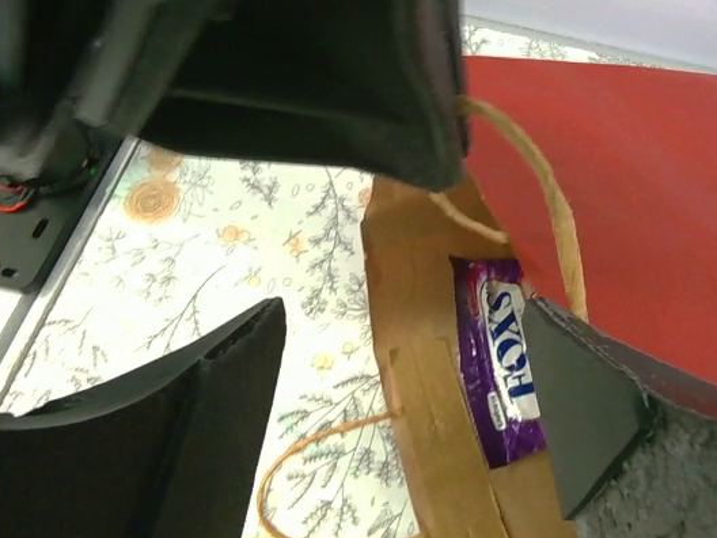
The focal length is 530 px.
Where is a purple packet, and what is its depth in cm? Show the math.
Position in the image: (490, 298)
Edges: (482, 260), (510, 461)
Apparent span = sqrt((510 - 482)^2 + (461 - 260)^2) = 203 px
Actual span: about 13.4 cm
Distance = focal length * actual span / apparent span = 530 * 13.4 / 203 = 35.0 cm
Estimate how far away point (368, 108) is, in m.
0.104
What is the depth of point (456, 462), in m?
0.327
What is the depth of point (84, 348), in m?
0.340
